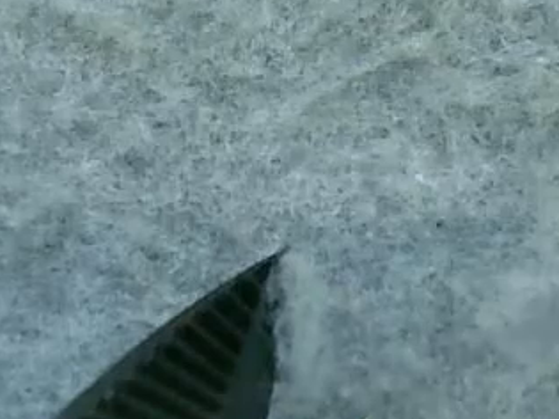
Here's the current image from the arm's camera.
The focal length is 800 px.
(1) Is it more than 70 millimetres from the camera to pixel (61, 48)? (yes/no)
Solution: Yes.
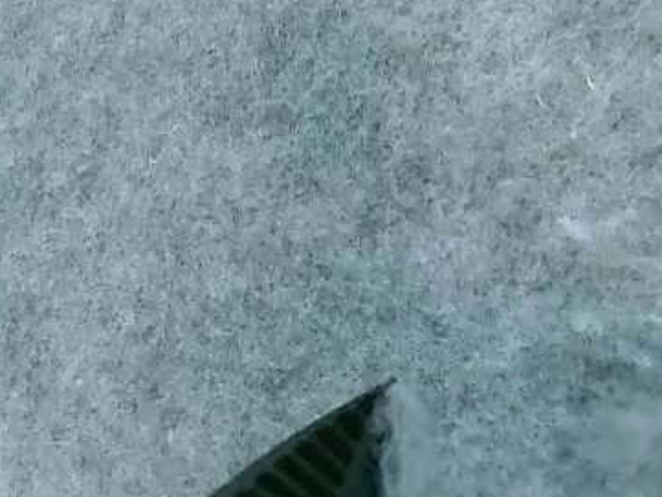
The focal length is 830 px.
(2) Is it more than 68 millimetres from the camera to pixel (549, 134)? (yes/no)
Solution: Yes.
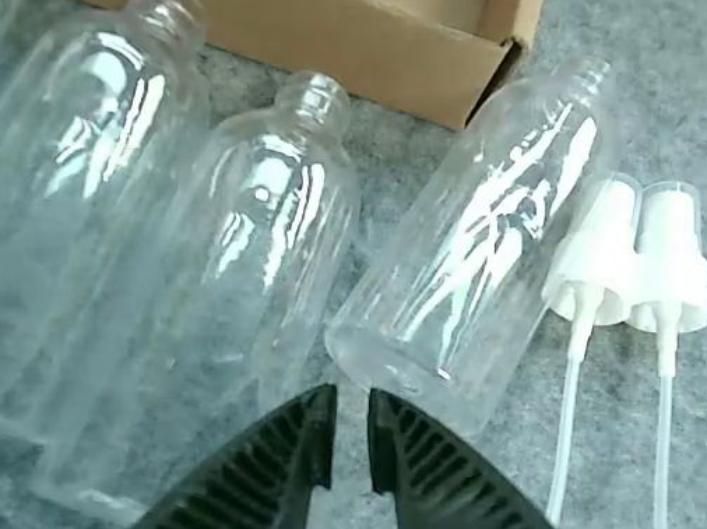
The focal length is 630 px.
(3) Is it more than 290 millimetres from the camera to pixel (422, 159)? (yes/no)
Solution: No.
